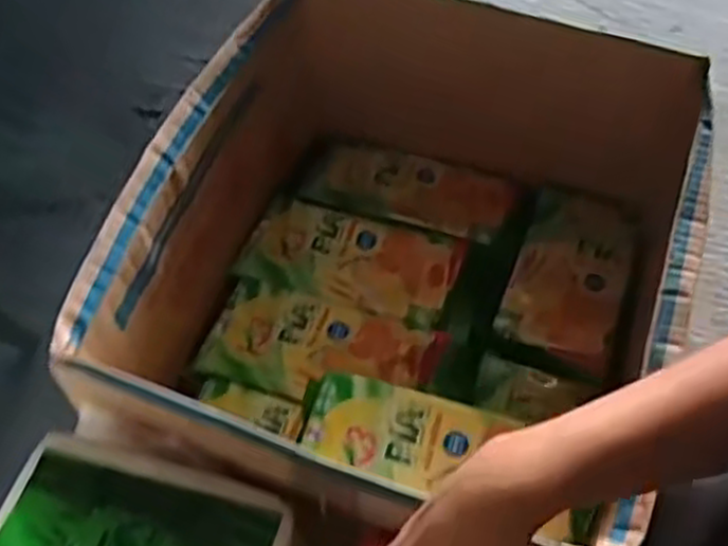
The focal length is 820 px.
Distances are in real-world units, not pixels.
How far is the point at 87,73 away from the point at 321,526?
1.62m

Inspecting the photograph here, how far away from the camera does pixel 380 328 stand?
72.1 centimetres

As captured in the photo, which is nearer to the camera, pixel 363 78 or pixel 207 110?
pixel 207 110

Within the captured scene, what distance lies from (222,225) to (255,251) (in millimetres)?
51

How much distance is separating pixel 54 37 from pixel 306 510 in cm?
162.5

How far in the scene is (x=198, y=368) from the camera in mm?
729

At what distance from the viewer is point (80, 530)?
487 millimetres

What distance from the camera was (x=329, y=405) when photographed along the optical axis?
61.4 centimetres

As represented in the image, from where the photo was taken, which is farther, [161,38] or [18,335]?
[161,38]

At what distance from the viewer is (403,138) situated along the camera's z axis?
0.84m

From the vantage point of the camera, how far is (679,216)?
0.59 metres

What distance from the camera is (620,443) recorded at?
1.147 feet

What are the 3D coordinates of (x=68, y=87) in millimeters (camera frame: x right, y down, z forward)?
(-658, -415, 1929)

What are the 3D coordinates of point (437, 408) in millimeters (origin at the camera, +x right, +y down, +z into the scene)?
(57, 103, 614)

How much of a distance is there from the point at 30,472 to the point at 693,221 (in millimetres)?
476

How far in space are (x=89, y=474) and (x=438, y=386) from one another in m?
0.32

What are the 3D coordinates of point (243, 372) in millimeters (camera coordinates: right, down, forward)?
(-102, 87, 720)

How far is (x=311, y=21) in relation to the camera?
744 mm

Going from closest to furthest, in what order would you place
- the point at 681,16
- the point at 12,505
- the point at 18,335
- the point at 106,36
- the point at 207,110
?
1. the point at 12,505
2. the point at 207,110
3. the point at 18,335
4. the point at 106,36
5. the point at 681,16

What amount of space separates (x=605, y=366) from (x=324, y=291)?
264 mm

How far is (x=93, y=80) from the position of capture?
6.286 feet

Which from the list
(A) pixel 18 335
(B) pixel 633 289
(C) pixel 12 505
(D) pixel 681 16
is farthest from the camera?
(D) pixel 681 16
